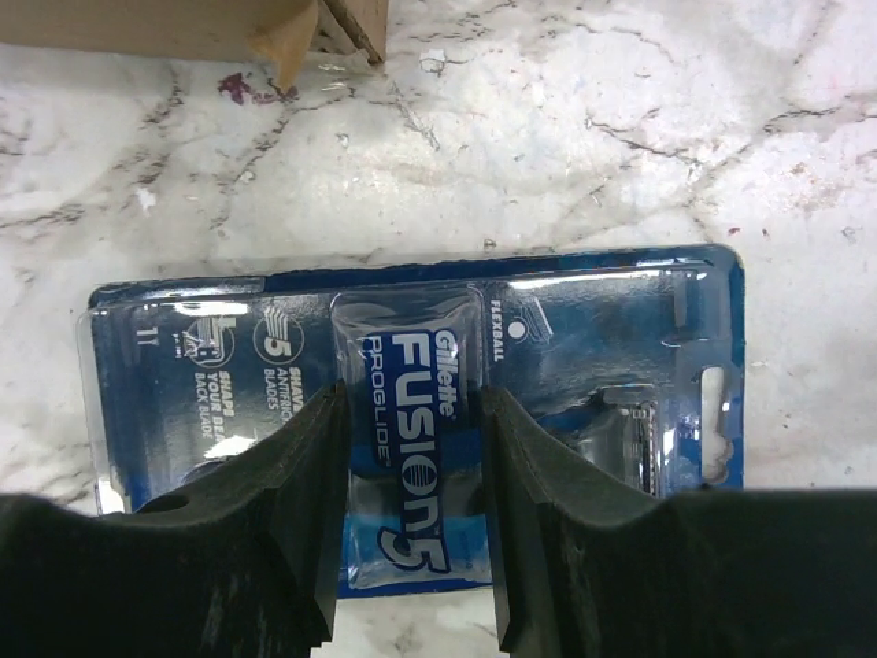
<question>Should the hand be moved left or right to match up with the box near (224, 30)?</question>
<answer>left</answer>
<question>By how much should the gripper move forward to bring its tips level with the box near (224, 30) in centimeters? A rough figure will do. Leave out the unit.</question>
<answer>6</answer>
<question>How should I move, left or right, to get my gripper in line with the blue razor blister pack near (604, 342)?</question>
<answer>right</answer>
